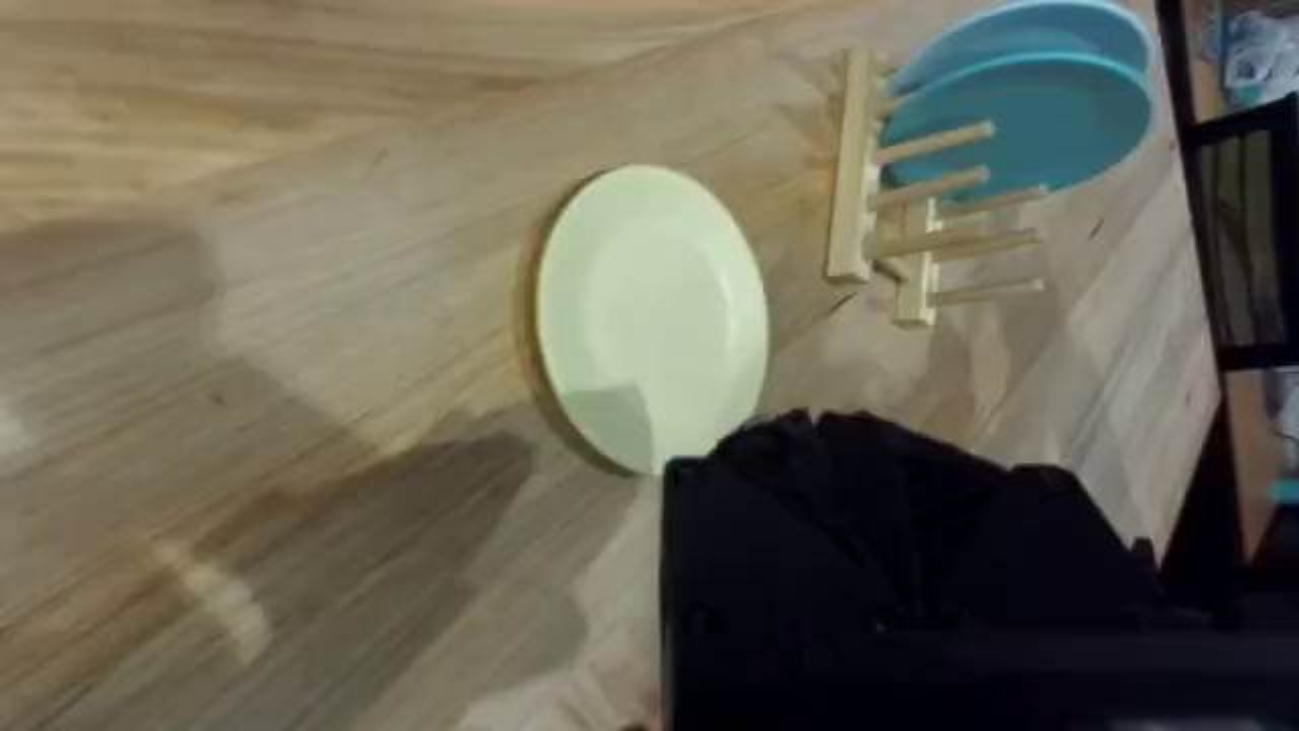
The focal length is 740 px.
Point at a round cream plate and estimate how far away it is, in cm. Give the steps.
Location: (652, 301)
Endpoints: (652, 167), (652, 472)
Apparent size = 472 - 167 = 305 px
Physical size: about 11.1 cm
Depth = focal length * physical size / apparent size = 740 * 11.1 / 305 = 26.9 cm
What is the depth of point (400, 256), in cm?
21.3
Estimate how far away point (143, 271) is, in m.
0.170
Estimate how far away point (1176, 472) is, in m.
0.769
